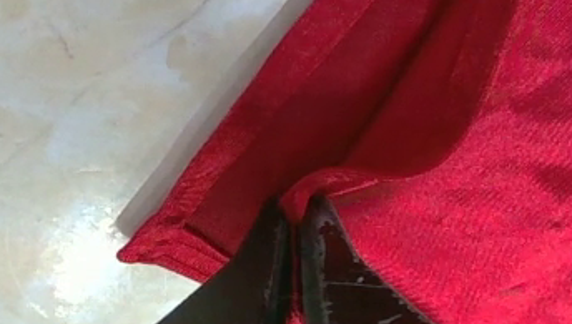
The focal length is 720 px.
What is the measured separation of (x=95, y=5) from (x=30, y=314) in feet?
0.252

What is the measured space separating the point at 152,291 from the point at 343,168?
0.169 ft

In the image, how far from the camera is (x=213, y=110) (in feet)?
0.435

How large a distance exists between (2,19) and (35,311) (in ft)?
0.235

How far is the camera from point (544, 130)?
149 mm

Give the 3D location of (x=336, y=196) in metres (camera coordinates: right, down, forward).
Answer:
(0.011, 0.007, 0.149)

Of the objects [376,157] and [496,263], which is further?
[496,263]

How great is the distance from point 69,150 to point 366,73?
0.057 m

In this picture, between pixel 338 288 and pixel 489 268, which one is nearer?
pixel 338 288

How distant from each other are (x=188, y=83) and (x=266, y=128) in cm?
1.8

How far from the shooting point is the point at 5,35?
0.115m

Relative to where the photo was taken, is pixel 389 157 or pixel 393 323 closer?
pixel 393 323

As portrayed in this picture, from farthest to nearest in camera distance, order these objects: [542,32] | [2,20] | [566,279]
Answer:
[566,279], [542,32], [2,20]

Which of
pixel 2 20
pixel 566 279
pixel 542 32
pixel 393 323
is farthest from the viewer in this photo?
pixel 566 279

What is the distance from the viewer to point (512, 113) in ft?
0.477

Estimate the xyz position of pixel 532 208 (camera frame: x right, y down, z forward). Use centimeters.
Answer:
(5.7, 1.1, 16.4)

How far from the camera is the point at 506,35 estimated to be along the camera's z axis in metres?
0.133

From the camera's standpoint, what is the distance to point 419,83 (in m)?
0.137

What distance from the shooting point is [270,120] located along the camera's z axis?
13.6 cm

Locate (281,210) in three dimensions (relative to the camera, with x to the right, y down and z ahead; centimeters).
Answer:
(-0.1, 0.9, 13.8)

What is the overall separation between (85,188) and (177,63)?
3.2 cm

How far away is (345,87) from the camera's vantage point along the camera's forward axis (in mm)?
135

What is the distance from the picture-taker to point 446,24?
5.15 inches
